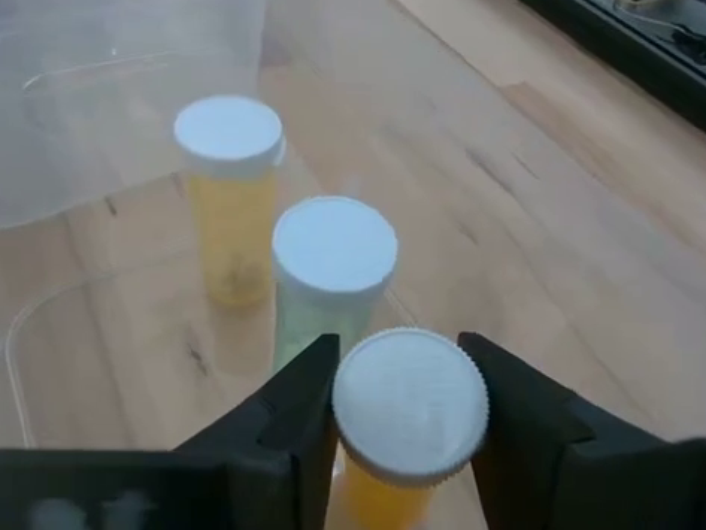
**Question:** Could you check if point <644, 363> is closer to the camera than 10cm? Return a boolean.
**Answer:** false

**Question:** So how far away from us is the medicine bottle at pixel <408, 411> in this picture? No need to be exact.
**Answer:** 8cm

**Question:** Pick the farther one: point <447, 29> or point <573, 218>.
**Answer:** point <447, 29>

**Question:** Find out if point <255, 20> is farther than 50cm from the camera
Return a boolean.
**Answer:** false

